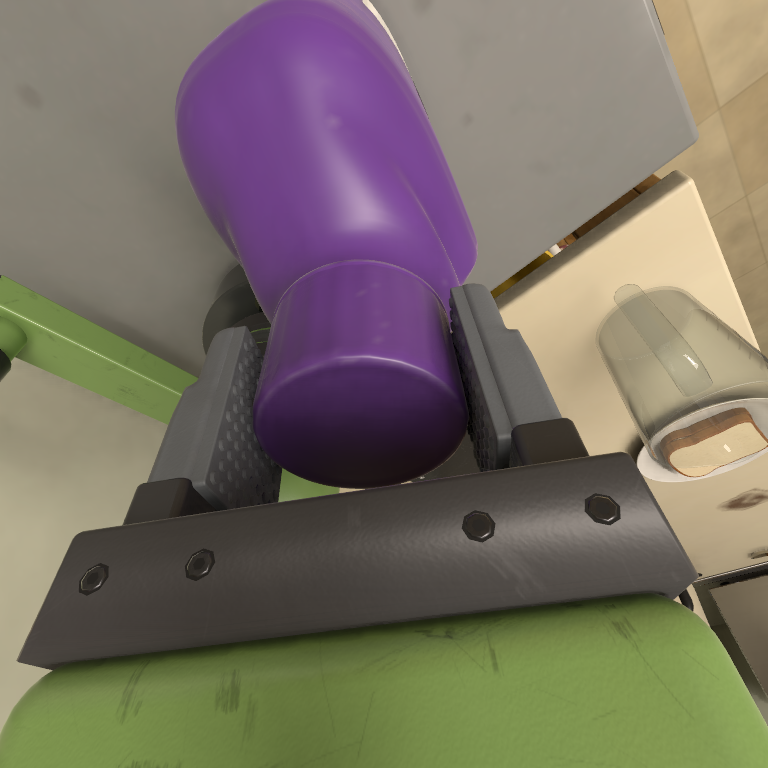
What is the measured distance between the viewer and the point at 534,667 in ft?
0.157

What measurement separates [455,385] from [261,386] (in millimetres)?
46

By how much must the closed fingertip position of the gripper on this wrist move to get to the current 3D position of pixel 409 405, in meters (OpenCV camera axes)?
(0.014, 0.015, -0.030)

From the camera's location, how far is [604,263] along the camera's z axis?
399mm

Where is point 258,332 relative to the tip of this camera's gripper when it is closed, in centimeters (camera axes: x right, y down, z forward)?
(-9.1, -3.1, 19.3)

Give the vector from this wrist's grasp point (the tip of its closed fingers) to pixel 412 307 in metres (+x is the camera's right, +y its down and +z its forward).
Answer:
(0.015, -0.010, -0.024)

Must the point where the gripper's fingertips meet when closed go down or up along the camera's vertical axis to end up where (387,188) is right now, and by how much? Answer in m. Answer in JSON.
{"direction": "up", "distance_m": 0.049}

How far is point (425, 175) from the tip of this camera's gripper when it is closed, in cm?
6.4

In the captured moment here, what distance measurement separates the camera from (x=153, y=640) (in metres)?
0.058

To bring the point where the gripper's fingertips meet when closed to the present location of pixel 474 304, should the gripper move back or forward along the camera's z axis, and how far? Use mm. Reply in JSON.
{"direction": "back", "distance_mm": 24}

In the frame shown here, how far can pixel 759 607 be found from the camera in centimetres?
100.4

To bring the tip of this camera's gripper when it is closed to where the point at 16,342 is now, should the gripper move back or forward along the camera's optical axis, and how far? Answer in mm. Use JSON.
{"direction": "forward", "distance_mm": 116}

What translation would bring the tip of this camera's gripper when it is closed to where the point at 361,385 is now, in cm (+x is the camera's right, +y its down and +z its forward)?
(0.2, 1.0, -3.5)

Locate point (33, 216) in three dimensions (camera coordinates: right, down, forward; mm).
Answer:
(-293, -140, 346)

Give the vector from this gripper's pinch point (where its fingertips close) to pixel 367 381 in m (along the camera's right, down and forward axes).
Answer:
(0.004, 0.009, -0.036)

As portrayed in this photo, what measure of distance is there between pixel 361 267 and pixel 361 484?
0.210ft

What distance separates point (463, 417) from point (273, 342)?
0.053 m

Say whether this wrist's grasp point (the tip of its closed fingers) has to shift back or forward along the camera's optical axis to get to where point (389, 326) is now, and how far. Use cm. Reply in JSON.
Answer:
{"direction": "back", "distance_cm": 3.3}

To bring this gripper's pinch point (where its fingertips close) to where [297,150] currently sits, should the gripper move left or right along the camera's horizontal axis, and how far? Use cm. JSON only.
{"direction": "left", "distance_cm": 1.8}

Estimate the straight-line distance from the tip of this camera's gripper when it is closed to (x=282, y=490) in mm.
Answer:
162
